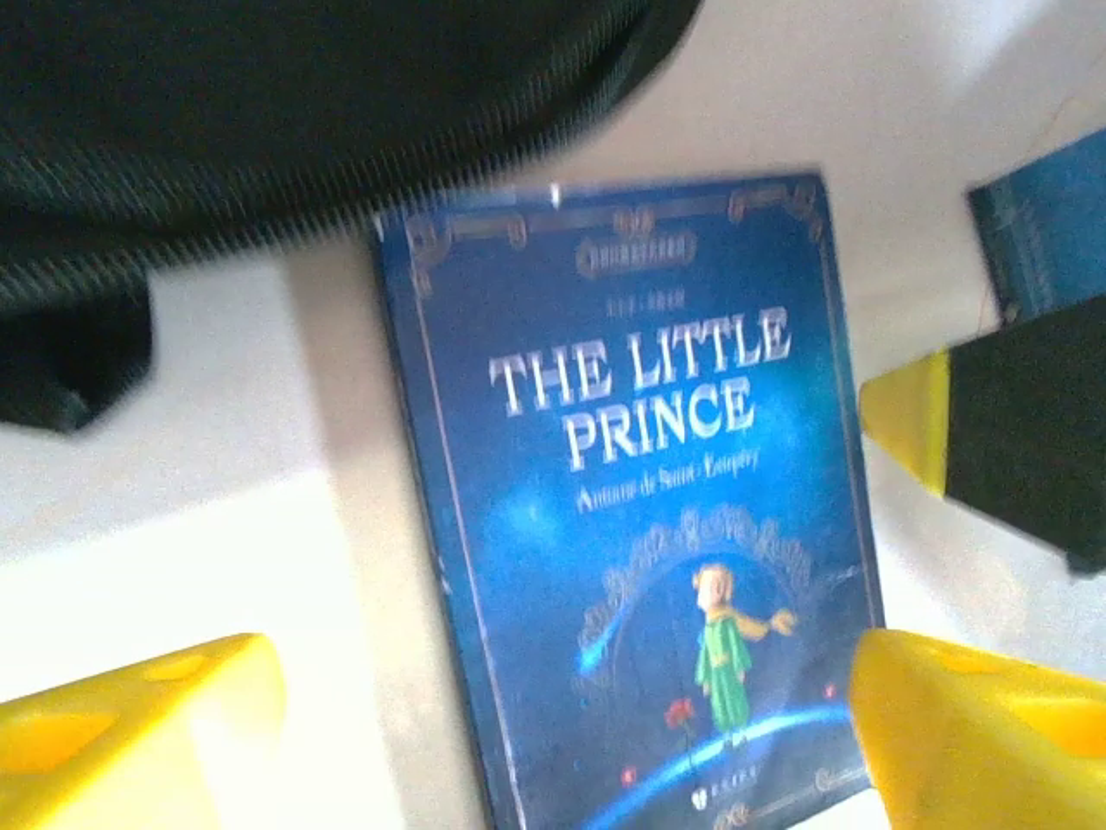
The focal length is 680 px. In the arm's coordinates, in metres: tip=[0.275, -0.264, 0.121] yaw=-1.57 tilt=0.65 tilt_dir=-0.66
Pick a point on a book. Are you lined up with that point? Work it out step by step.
Book: pixel (624, 355)
Going straight down, the gripper lands at: (410, 552)
Offset right in the picture ≈ 0.059 m
Offset up in the picture ≈ 0.054 m
Picture right, in the arm's axes = (cos(yaw), sin(yaw)) = (cos(-1.57), sin(-1.57)) = (0.001, -1.000)
Picture up, in the arm's axes = (-sin(yaw), cos(yaw)) = (1.000, 0.001)
Move = offset right × picture right + offset up × picture up = 0.059 × (0.001, -1.000) + 0.054 × (1.000, 0.001) = (0.054, -0.059) m
Target = tip + move = (0.275, -0.264) + (0.054, -0.059) = (0.329, -0.323) m
Length of the move = √(0.054² + (-0.059)²) = 0.080 m
Lined up (within 0.02 m)? 0.080 ≥ 0.02, so no
